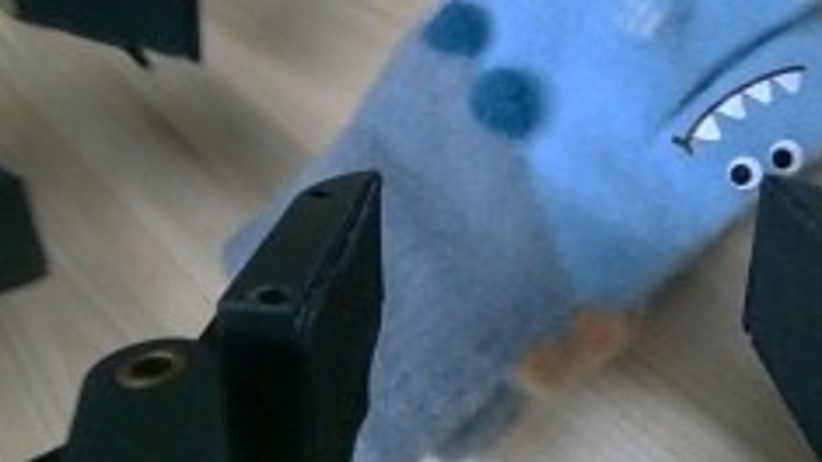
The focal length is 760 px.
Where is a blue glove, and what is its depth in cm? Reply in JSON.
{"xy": [631, 75], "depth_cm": 13.7}
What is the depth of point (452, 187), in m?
0.139
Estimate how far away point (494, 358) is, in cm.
12.4
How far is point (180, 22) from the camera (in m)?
0.162
